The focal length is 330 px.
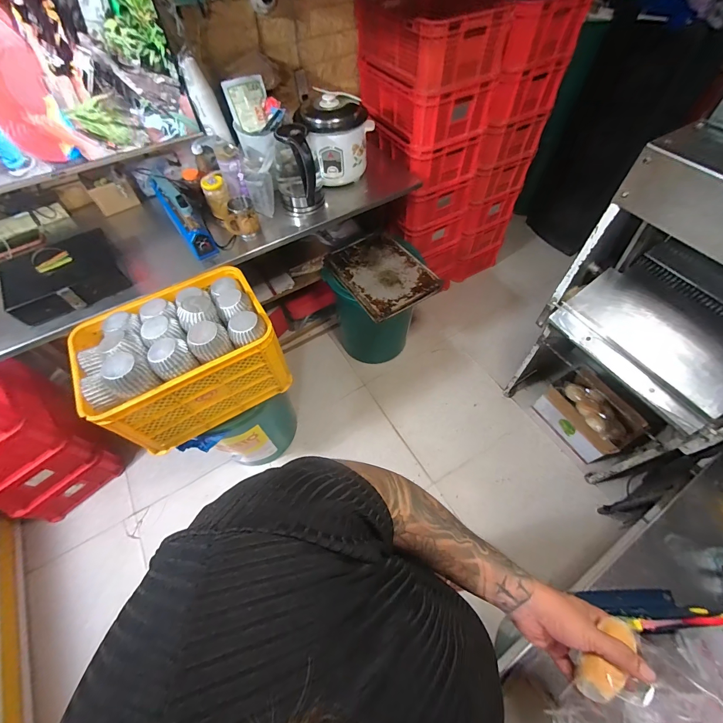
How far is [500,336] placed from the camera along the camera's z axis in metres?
1.735

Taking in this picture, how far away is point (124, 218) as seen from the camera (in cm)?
119.2

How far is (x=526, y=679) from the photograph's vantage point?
59.1cm

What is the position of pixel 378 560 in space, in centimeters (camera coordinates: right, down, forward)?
(1.1, 12.5, 20.9)

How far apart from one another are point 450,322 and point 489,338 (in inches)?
8.94

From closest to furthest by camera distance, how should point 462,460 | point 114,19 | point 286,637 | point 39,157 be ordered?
point 286,637
point 114,19
point 39,157
point 462,460

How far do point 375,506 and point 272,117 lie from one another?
1.220 metres

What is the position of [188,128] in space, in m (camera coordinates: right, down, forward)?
(-0.569, -0.769, 1.096)

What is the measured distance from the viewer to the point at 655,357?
2.884ft

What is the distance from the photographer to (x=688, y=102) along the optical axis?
4.419 feet

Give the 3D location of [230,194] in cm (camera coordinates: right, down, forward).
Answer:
(-42.6, -54.2, 108.0)

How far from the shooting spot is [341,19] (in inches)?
46.00

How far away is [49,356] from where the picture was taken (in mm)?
1772

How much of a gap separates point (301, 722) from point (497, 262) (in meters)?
2.250

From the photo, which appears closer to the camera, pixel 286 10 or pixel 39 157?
pixel 39 157

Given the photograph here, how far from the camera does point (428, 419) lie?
158.1 cm

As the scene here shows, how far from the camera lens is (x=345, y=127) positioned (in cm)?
108.0

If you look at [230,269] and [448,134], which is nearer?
[230,269]

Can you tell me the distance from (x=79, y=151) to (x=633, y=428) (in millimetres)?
2115

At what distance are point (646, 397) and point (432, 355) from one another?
0.939m

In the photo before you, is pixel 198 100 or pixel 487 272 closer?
pixel 198 100

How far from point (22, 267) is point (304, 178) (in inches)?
32.67

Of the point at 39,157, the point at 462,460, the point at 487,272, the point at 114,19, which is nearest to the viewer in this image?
the point at 114,19
